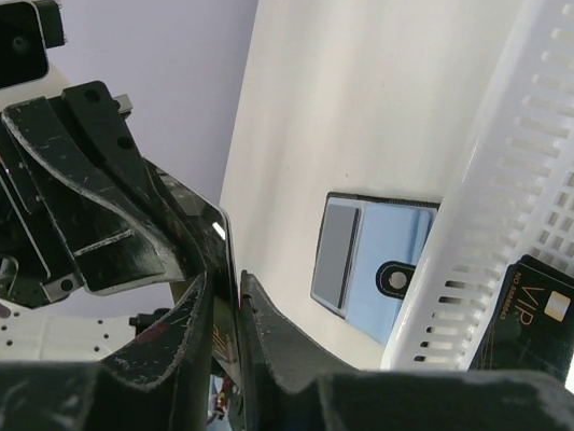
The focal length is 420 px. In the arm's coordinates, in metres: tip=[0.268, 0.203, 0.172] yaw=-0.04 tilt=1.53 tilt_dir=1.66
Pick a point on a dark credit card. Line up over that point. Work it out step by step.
Dark credit card: at (533, 333)
Where the gripper would land: (533, 325)
Error right in the image ≈ -0.002 m
Error up in the image ≈ -0.003 m
Image right, in the arm's axes = (cos(yaw), sin(yaw)) = (cos(-0.04), sin(-0.04)) = (0.999, -0.040)
Image up, in the arm's axes = (-sin(yaw), cos(yaw)) = (0.040, 0.999)
Move = error right × image right + error up × image up = -0.002 × (0.999, -0.040) + (-0.003) × (0.040, 0.999) = (-0.002, -0.003) m
Goal = tip + move = (0.268, 0.203) + (-0.002, -0.003) = (0.266, 0.200) m
Distance to move = √((-0.002)² + (-0.003)²) = 0.004 m
Lined up already (within 0.02 m)? 0.004 < 0.02, so yes
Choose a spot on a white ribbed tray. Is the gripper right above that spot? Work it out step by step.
White ribbed tray: at (514, 204)
Where the gripper would land: (533, 325)
Error right in the image ≈ 0.013 m (measured in the arm's xy plane; from this camera angle, the point appears left of the landing spot)
Error up in the image ≈ 0.060 m
Image right, in the arm's axes = (cos(yaw), sin(yaw)) = (cos(-0.04), sin(-0.04)) = (0.999, -0.040)
Image up, in the arm's axes = (-sin(yaw), cos(yaw)) = (0.040, 0.999)
Move = error right × image right + error up × image up = 0.013 × (0.999, -0.040) + 0.060 × (0.040, 0.999) = (0.015, 0.059) m
Goal = tip + move = (0.268, 0.203) + (0.015, 0.059) = (0.283, 0.262) m
Distance to move = √(0.015² + 0.059²) = 0.061 m
Lined up (within 0.02 m)? 0.061 ≥ 0.02, so no
